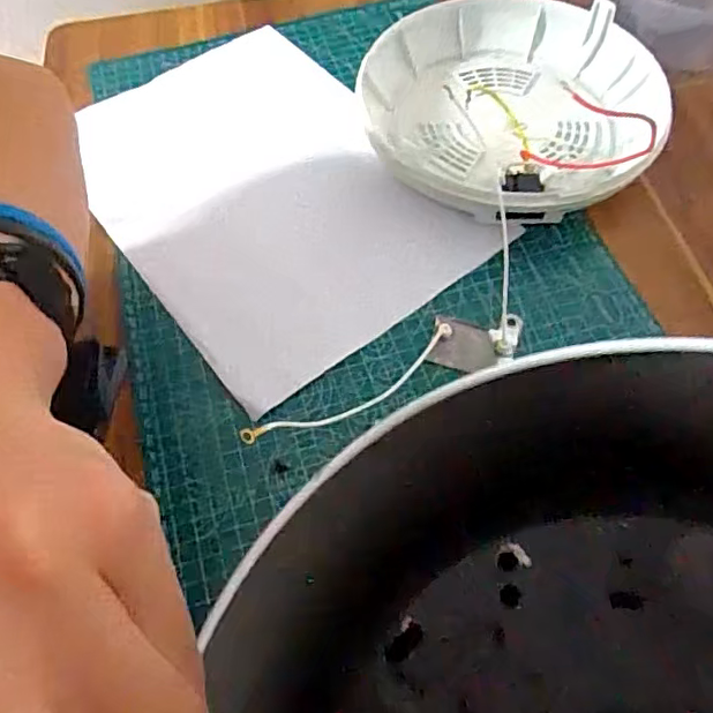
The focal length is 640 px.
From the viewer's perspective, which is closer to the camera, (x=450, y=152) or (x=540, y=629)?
(x=540, y=629)

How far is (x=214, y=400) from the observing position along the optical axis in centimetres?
35.8

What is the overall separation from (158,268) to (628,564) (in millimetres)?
340

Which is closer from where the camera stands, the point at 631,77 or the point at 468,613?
the point at 468,613

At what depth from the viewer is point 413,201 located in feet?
1.385

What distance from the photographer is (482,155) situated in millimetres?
431

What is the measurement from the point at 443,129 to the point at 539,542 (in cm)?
34.8

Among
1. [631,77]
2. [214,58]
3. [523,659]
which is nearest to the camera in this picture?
[523,659]

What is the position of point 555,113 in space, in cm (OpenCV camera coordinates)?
(14.3, -17.5, 45.9)

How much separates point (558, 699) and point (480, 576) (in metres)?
0.031

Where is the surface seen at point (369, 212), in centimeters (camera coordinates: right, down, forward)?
(0.9, -9.6, 42.4)

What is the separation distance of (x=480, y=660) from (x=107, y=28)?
0.597 m

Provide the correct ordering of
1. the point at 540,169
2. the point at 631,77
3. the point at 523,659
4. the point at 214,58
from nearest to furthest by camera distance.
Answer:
1. the point at 523,659
2. the point at 540,169
3. the point at 631,77
4. the point at 214,58

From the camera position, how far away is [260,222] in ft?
1.390

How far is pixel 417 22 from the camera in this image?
450 millimetres

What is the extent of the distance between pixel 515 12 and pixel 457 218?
181 mm

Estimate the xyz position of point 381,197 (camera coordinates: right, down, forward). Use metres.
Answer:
(0.016, -0.105, 0.422)

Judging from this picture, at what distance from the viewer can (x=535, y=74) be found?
467mm

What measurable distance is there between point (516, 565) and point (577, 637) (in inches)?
0.79

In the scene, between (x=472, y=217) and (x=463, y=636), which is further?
(x=472, y=217)

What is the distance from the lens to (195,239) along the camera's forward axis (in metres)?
0.417

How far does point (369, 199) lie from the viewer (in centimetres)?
42.3

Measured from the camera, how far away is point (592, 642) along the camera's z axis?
15.0 cm
